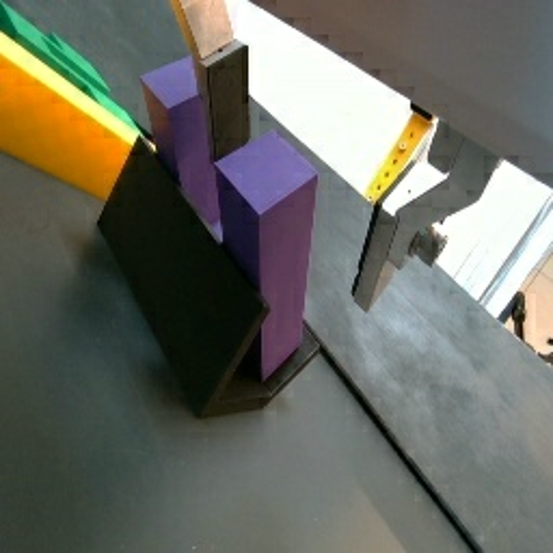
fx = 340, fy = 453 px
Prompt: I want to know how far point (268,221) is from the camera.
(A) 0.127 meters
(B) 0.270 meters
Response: (A) 0.127 meters

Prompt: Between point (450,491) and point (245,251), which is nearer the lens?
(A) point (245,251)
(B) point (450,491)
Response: (A) point (245,251)

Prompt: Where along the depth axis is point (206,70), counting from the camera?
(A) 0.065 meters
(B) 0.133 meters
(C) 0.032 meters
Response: (B) 0.133 meters

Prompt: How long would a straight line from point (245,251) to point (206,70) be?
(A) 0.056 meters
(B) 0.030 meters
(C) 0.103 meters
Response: (A) 0.056 meters

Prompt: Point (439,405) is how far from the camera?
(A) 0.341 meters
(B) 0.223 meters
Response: (A) 0.341 meters

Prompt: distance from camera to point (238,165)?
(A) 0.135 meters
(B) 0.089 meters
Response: (A) 0.135 meters

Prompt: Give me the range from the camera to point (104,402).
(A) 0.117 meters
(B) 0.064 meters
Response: (A) 0.117 meters

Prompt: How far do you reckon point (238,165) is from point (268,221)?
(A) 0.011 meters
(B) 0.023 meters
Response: (B) 0.023 meters

